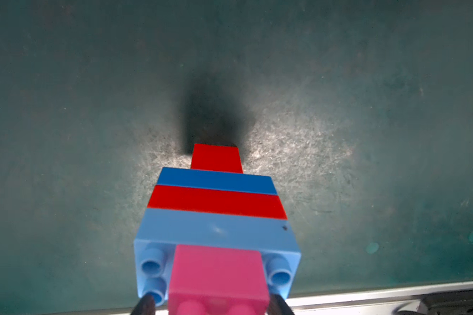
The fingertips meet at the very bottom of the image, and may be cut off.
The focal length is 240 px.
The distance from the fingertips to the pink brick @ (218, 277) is 2.6cm.
